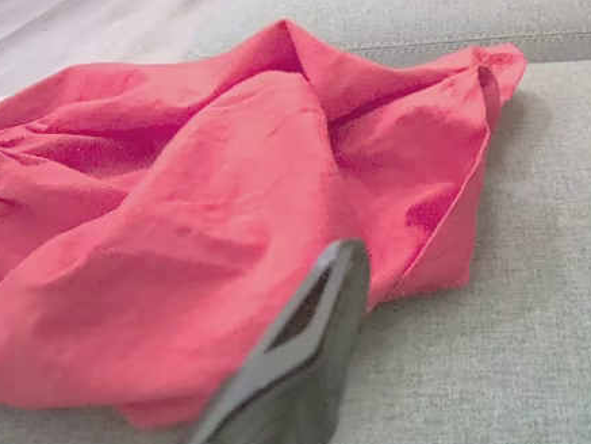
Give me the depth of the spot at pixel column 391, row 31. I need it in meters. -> Looks like 0.576 meters.
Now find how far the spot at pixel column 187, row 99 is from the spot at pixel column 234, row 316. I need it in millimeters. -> About 135 millimeters.
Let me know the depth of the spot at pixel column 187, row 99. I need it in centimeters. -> Around 30.0 centimeters.
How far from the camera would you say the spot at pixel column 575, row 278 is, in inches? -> Looks like 8.4 inches.
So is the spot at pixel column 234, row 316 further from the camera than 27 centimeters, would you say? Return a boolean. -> False
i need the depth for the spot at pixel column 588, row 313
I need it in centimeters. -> Estimated at 19.8 centimeters.
